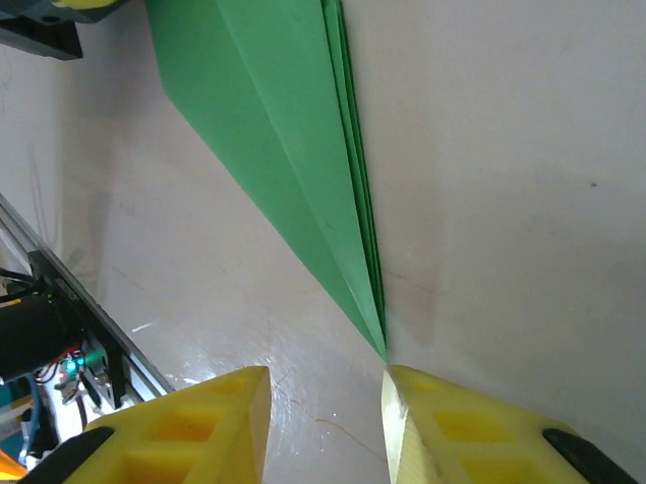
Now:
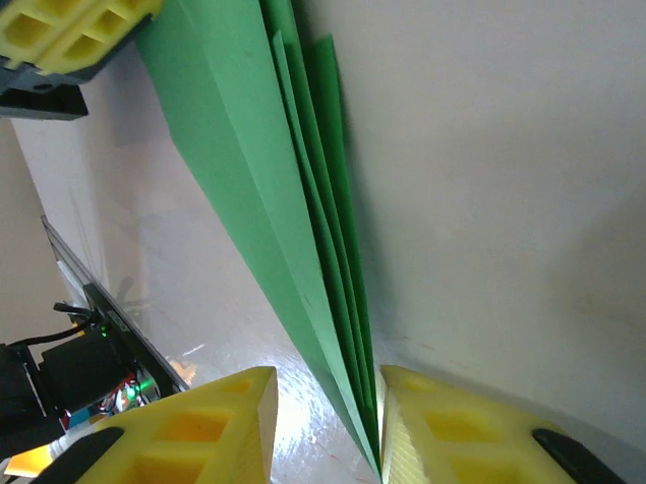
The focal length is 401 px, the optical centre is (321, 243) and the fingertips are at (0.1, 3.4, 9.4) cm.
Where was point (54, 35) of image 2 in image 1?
out of view
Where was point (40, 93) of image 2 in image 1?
[44, 25]
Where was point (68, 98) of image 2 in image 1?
[67, 37]
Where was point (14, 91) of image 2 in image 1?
[24, 17]
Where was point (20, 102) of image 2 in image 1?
[24, 29]
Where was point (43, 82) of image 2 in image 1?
[53, 15]
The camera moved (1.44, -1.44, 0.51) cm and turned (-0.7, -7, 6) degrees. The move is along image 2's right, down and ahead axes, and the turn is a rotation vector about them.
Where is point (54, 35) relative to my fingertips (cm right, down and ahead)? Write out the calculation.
Same point in image 1: out of view, so can't triangulate
Estimated depth ≈ 10.6 cm
Right of the camera ≈ -7.2 cm
Down from the camera ≈ -5.6 cm
Offset = (right, down, depth) − fingertips = (-7.2, -5.6, 10.6) − (0.1, 3.4, 9.4) = (-7.3, -9.0, 1.2) cm
Would closing now pinch that exact spot? no
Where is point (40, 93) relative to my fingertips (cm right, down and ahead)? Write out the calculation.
Same point in image 1: (44, 25)
Lens distortion: small
Without the rotation = (44, 25) rotated by (0.7, 7, -6) degrees = (90, 61)
Disparity in x = 90 − 40 = 50 px
Pixels from centre = 90 − 321 = -231 px
Depth = (focal length × move right − pixels from centre × move ahead) ÷ disparity = (401 × 1.44 − (-231) × 0.51) ÷ 50 = (577.44 − (-117.81)) ÷ 50 = 695.25 ÷ 50 = 13.9 cm
Right of the camera ≈ -9.9 cm
Down from the camera ≈ -5.3 cm
Offset = (right, down, depth) − fingertips = (-9.9, -5.3, 13.9) − (0.1, 3.4, 9.4) = (-10.0, -8.7, 4.5) cm
Would closing now pinch that exact spot? no
